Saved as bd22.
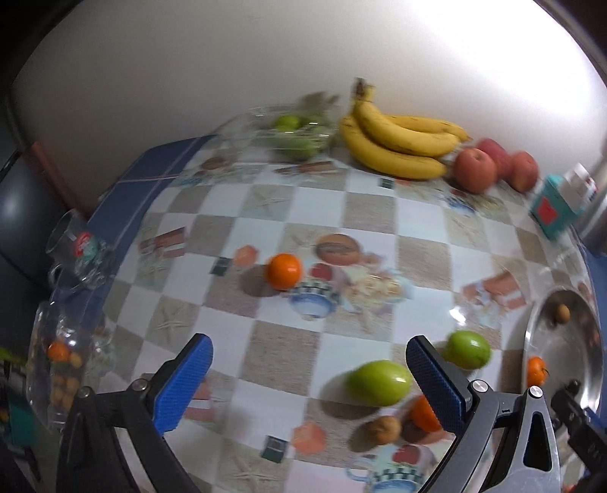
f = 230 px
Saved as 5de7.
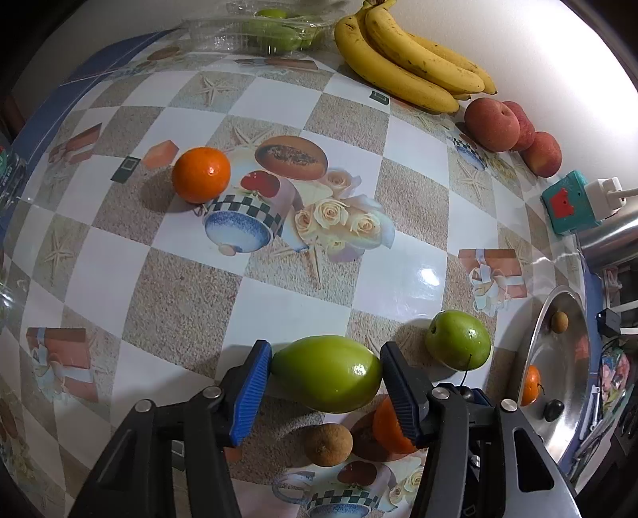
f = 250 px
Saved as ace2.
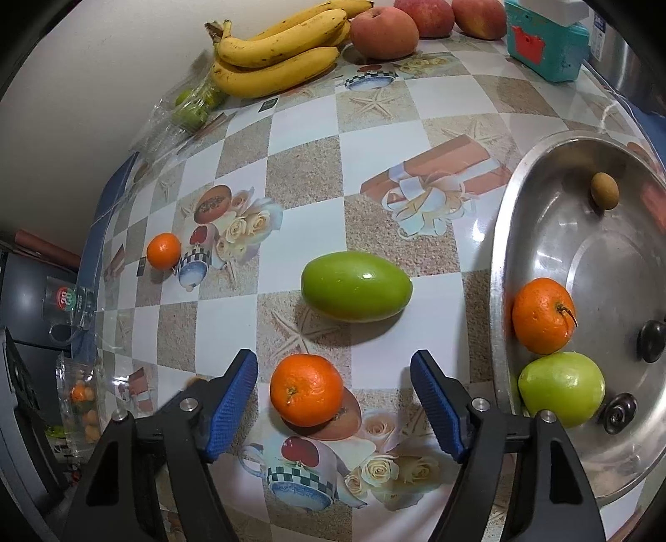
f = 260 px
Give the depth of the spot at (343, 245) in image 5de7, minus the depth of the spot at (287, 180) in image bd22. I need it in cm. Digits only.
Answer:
-16.1
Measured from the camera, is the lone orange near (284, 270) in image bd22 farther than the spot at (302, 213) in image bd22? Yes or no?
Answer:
No.
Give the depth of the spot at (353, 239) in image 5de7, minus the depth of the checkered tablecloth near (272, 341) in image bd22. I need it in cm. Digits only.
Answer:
-5.5
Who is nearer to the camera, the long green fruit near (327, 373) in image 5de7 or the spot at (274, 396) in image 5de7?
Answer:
long green fruit near (327, 373) in image 5de7
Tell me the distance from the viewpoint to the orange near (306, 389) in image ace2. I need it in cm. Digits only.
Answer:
11.3
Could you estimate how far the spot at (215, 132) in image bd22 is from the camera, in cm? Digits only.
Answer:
44.2
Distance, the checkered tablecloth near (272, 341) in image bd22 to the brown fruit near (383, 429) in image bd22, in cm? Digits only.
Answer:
12.5
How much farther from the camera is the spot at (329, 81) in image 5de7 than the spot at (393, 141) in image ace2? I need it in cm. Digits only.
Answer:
2.6
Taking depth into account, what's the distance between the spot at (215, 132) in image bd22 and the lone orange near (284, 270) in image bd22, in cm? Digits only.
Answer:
43.2
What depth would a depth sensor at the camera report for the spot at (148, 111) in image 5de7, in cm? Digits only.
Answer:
13.8
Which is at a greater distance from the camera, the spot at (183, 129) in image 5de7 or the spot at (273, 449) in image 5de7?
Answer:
spot at (183, 129) in image 5de7
